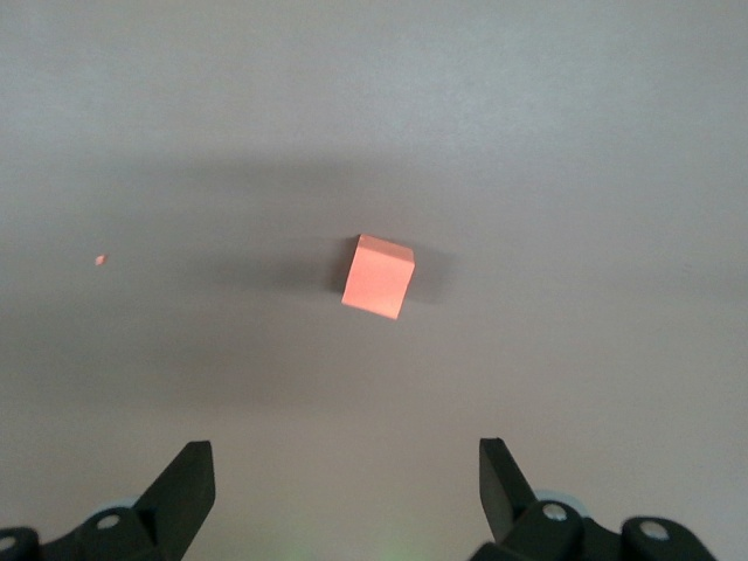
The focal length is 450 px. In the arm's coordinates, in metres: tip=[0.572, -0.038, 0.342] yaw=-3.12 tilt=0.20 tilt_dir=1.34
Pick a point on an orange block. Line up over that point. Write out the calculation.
Orange block: pixel (382, 265)
Spot straight below the gripper: (376, 254)
Error right in the picture ~ 0.006 m
Error up in the picture ~ -0.011 m
Picture right, in the arm's axes = (cos(yaw), sin(yaw)) = (cos(-3.12), sin(-3.12)) = (-1.000, -0.022)
Picture up, in the arm's axes = (-sin(yaw), cos(yaw)) = (0.022, -1.000)
Move = error right * picture right + error up * picture up = 0.006 * (-1.000, -0.022) + (-0.011) * (0.022, -1.000) = (-0.006, 0.011) m
New position = tip + move = (0.572, -0.038) + (-0.006, 0.011) = (0.566, -0.027) m
Distance to move = sqrt((-0.006)**2 + 0.011**2) = 0.013 m
Lined up to begin with (within 0.02 m)? 0.013 < 0.02, so yes
